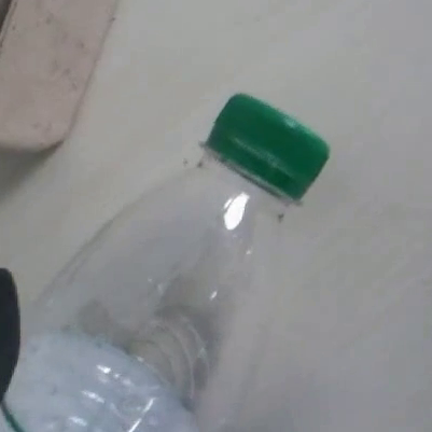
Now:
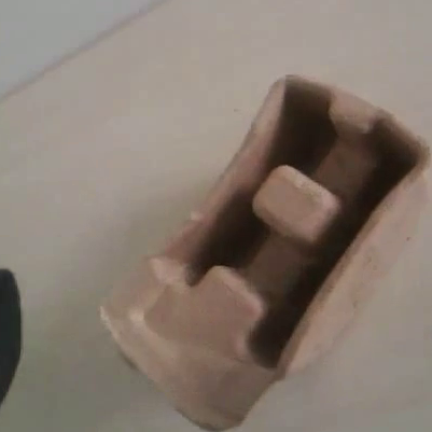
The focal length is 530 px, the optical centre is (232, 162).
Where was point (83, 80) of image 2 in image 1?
out of view
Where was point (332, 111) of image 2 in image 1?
out of view
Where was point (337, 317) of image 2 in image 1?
[45, 90]
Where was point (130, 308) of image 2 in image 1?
out of view
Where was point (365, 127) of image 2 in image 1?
out of view
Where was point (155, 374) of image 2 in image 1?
out of view
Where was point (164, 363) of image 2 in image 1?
out of view
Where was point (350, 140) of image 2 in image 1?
out of view
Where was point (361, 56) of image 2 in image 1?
out of view
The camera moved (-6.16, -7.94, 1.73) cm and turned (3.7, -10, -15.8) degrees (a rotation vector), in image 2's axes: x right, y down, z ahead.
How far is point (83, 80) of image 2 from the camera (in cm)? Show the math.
In image 1: out of view, so can't triangulate
Depth by eye ≈ 33.6 cm
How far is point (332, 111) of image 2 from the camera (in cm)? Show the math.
In image 1: out of view, so can't triangulate
Depth by eye ≈ 18.7 cm
